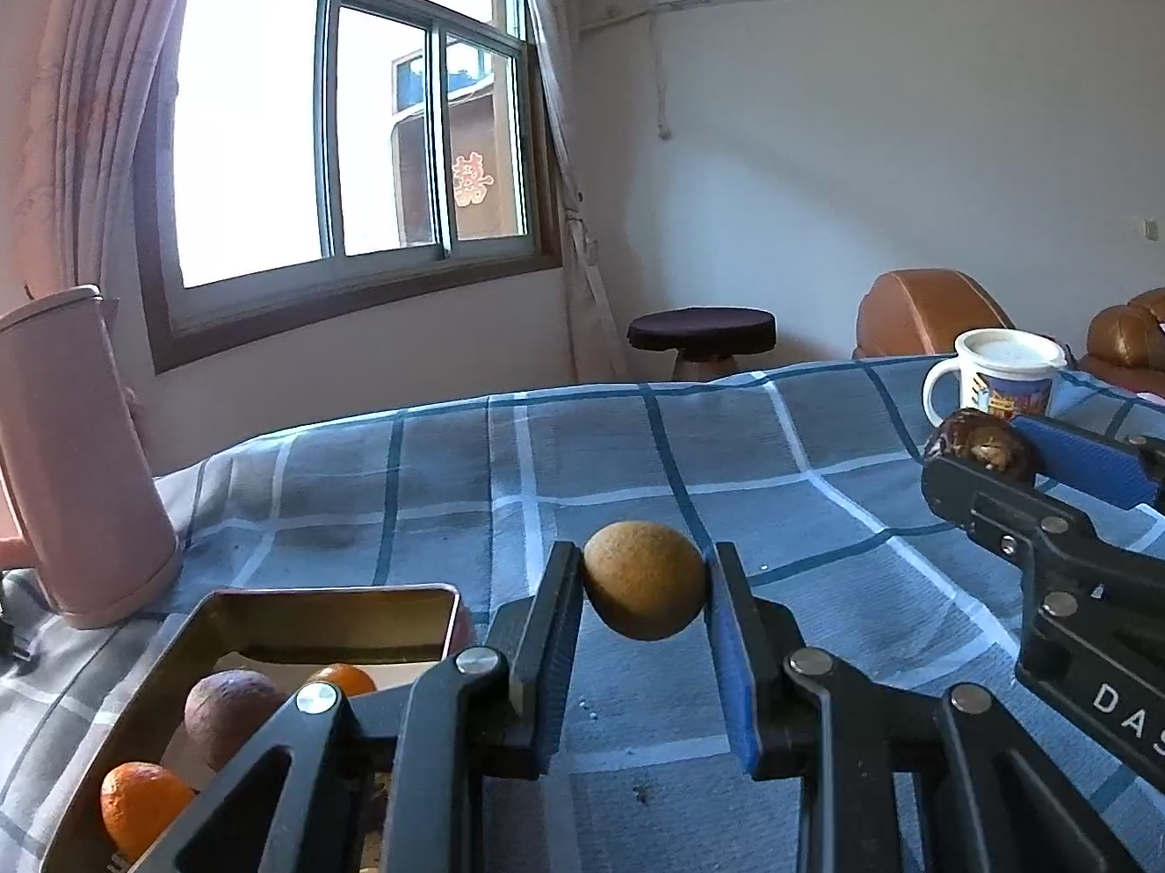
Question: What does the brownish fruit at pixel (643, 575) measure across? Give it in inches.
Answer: I'd say 1.0 in.

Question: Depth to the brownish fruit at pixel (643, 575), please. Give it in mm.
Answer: Approximately 105 mm.

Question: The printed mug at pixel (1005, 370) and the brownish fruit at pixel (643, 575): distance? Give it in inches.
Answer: Around 14.1 in, point to point.

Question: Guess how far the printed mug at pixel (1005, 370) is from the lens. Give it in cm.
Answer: 33.0 cm.

